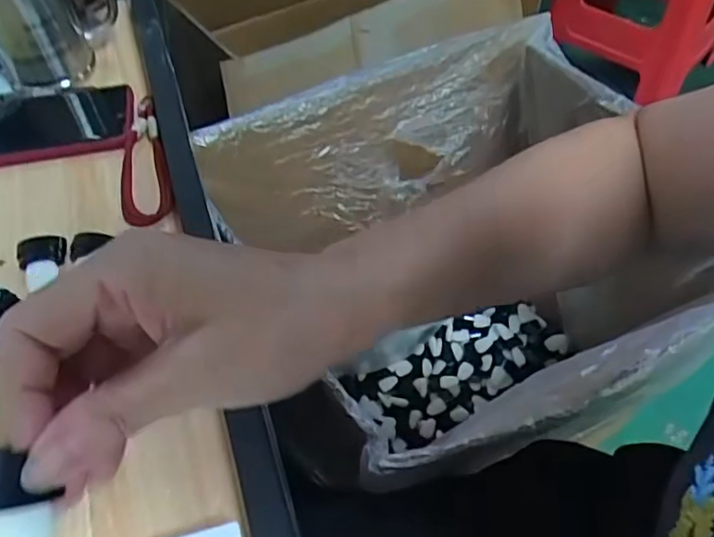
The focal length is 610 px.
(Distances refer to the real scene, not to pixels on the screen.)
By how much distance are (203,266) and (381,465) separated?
0.249m

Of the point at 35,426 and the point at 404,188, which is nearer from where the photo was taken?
the point at 35,426

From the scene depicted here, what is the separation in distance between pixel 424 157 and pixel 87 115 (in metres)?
0.372

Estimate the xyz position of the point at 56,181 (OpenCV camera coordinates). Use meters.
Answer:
(-0.248, -0.071, 0.505)

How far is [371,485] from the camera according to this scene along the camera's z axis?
43.6 centimetres

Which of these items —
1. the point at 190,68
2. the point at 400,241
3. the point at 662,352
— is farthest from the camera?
the point at 190,68

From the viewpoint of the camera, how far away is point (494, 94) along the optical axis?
745mm

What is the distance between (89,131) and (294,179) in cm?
22.0

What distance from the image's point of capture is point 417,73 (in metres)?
0.690

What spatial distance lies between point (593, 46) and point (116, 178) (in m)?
1.404

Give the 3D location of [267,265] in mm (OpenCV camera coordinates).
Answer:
(-31, -1, 216)

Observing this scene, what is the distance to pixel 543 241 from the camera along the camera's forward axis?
29.4cm

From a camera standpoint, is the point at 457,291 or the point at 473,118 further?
the point at 473,118

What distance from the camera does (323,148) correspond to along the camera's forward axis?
2.193 feet

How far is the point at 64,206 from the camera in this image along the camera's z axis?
1.600ft

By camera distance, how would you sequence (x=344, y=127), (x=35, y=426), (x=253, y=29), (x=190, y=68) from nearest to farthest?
(x=35, y=426), (x=344, y=127), (x=190, y=68), (x=253, y=29)

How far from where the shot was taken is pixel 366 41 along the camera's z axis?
2.677 ft

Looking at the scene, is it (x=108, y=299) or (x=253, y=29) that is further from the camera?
(x=253, y=29)

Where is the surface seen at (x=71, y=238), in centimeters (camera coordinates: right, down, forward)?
(-21.3, -2.2, 45.7)

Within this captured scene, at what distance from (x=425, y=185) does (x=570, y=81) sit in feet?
0.653

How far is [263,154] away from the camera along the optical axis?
0.640 metres

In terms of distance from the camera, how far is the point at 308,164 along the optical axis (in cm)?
66.9

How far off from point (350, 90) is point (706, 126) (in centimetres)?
42.0
